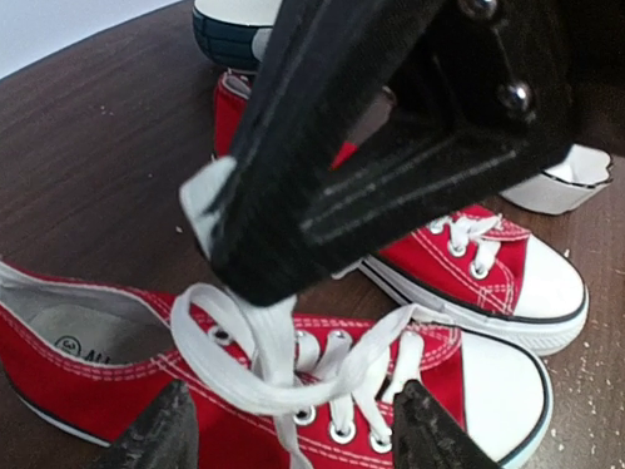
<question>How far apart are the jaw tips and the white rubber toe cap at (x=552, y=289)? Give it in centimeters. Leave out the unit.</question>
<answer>16.3</answer>
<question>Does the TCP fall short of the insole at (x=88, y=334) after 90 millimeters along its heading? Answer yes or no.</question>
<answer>No</answer>
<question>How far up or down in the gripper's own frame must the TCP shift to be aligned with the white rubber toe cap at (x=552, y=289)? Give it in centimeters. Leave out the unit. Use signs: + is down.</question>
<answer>3.9</answer>
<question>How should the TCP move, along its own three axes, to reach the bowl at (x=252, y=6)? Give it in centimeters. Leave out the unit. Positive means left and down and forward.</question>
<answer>4.4, -8.3, 37.6</answer>
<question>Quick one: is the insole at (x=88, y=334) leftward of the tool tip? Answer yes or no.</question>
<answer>Yes</answer>
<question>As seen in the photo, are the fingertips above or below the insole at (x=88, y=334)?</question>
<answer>Below</answer>
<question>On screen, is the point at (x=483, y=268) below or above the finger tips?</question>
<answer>Above</answer>
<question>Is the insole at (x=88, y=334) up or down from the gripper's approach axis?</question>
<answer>down</answer>
